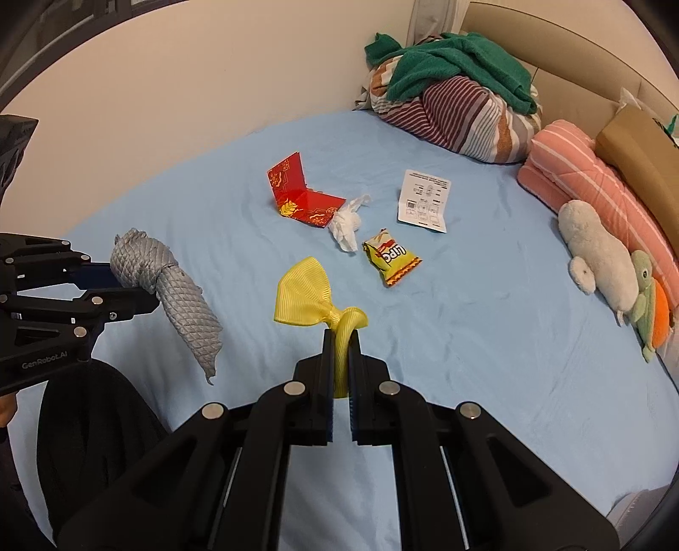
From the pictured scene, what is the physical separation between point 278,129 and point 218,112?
194 millimetres

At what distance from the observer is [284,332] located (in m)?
0.305

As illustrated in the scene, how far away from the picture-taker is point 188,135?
56.5 cm

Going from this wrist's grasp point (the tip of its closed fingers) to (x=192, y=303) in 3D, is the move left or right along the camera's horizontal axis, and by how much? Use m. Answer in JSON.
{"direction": "left", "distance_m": 0.076}

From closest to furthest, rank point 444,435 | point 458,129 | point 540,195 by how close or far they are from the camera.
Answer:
point 444,435, point 540,195, point 458,129

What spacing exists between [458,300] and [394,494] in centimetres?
26.1

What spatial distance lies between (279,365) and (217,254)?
0.209 meters

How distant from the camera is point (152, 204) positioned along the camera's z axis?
47.3 cm

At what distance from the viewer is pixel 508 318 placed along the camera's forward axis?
315 millimetres

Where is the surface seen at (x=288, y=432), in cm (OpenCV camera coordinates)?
(-1.4, 4.5, 6.3)

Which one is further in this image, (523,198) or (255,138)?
(255,138)

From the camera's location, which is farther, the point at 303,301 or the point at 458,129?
the point at 458,129

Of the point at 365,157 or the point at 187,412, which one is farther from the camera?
the point at 365,157

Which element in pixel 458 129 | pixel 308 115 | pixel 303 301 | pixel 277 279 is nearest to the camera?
pixel 303 301

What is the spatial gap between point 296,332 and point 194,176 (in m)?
0.485

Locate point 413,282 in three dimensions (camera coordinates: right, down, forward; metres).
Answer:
(0.103, 0.013, 0.354)

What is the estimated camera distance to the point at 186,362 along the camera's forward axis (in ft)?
0.889

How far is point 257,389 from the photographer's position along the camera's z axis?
0.853 feet

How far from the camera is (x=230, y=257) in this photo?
1.230ft

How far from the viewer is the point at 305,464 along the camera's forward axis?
21.2cm

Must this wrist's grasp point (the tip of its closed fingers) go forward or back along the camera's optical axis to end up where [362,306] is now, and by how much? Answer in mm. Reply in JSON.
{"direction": "forward", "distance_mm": 199}

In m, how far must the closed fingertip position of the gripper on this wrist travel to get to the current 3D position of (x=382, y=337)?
0.185

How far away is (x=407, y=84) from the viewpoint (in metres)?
0.590

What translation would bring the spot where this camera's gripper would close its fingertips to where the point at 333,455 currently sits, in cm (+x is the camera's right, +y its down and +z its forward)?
(-0.7, 14.9, 9.0)

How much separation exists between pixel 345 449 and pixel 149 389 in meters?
0.249

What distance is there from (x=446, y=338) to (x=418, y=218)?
224mm

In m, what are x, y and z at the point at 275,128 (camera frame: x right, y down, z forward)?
(-0.197, -0.448, 0.705)
